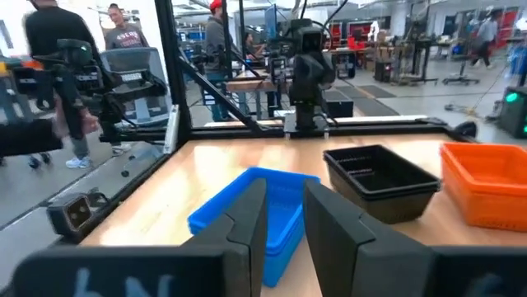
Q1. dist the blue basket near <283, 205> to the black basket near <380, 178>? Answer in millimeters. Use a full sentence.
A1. The blue basket near <283, 205> and the black basket near <380, 178> are 195 mm apart.

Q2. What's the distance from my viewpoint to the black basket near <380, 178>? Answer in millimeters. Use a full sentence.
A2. The black basket near <380, 178> appears at a camera distance of 482 mm.

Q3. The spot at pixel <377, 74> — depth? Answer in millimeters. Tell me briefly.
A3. The depth of the spot at pixel <377, 74> is 5072 mm.

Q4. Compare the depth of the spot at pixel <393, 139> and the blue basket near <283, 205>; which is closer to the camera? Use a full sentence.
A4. In the comparison between the spot at pixel <393, 139> and the blue basket near <283, 205>, the closer to the camera is the blue basket near <283, 205>.

